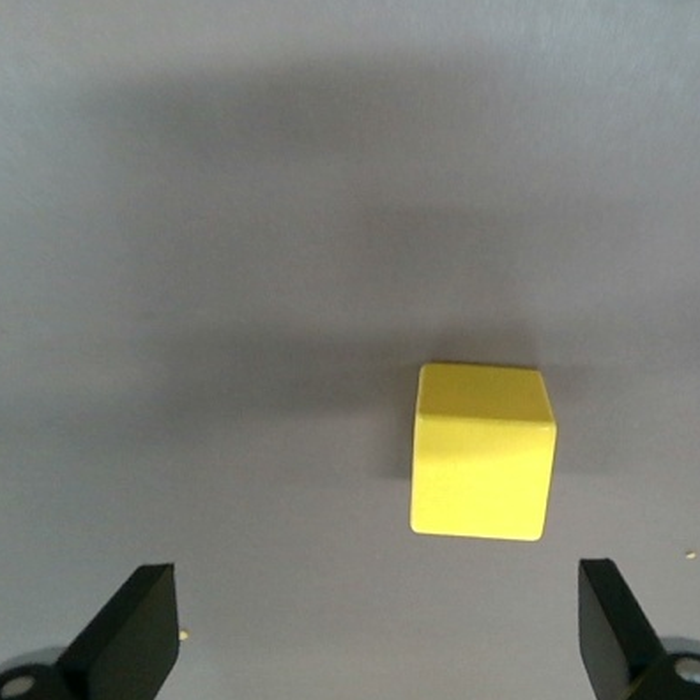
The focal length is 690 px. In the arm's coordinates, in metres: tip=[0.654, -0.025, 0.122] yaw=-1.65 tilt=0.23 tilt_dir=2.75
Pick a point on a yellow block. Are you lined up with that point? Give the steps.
Yellow block: pixel (483, 418)
Spot straight below the gripper: (411, 390)
Gap right in the image ≈ 0.027 m
Gap up in the image ≈ 0.000 m
Image right, in the arm's axes = (cos(yaw), sin(yaw)) = (cos(-1.65), sin(-1.65)) = (-0.079, -0.997)
Image up, in the arm's axes = (-sin(yaw), cos(yaw)) = (0.997, -0.079)
Move = gap right × image right + gap up × image up = 0.027 × (-0.079, -0.997) + 0.000 × (0.997, -0.079) = (-0.002, -0.027) m
Target = tip + move = (0.654, -0.025) + (-0.002, -0.027) = (0.652, -0.052) m
Distance to move = √((-0.002)² + (-0.027)²) = 0.027 m
Lined up (within 0.02 m)? 0.027 ≥ 0.02, so no
